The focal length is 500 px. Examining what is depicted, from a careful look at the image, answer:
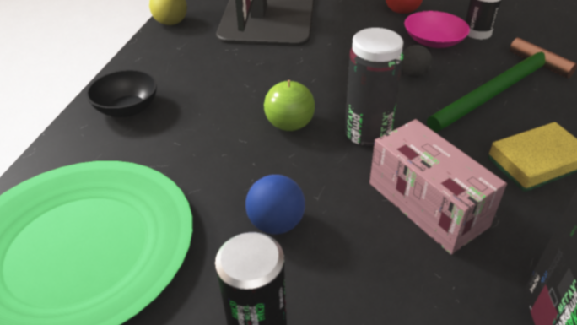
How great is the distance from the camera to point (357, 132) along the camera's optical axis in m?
0.670

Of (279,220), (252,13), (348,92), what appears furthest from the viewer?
(252,13)

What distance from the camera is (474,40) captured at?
0.898 meters

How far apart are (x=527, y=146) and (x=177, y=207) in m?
0.451

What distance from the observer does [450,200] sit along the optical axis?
513mm

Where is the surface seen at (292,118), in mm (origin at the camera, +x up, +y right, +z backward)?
(59, 6, -675)

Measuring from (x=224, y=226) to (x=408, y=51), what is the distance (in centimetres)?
41.3

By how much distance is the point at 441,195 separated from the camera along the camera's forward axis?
0.521 m

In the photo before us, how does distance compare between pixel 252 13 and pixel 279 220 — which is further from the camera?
pixel 252 13

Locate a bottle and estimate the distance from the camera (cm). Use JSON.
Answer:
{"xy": [485, 3], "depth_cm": 85.4}

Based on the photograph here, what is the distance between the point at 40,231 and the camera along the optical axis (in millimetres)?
586

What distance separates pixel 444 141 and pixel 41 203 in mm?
483

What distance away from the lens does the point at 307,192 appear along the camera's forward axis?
62.5 centimetres

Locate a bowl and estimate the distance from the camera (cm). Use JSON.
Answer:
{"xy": [436, 29], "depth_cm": 91.8}

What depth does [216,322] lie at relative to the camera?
0.500m

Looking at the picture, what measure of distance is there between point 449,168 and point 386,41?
17.3 cm

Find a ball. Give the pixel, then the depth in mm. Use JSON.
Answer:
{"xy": [168, 6], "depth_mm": 902}

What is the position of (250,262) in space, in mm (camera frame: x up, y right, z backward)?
(-77, -29, -388)

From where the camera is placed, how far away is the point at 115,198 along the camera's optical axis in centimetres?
61.9
